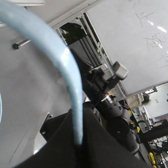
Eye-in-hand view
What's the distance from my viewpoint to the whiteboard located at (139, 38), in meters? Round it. Around 1.90 meters
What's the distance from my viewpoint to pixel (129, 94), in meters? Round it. Around 2.22 meters
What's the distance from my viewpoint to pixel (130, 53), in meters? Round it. Around 1.99 meters
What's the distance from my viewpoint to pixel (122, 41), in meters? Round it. Around 1.93 meters
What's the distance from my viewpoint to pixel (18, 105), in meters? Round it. Around 1.53 meters
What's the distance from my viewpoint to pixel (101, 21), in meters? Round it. Around 1.84 meters
